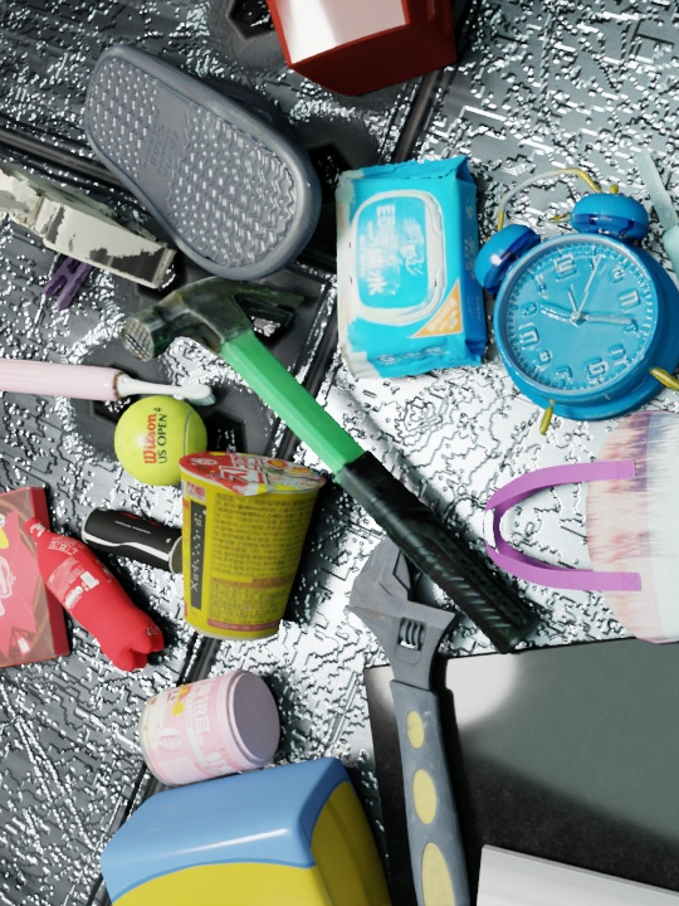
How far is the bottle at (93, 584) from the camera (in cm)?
85.7
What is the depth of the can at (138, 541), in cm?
85.1
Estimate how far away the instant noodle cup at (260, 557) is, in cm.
78.9
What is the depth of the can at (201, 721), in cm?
80.1
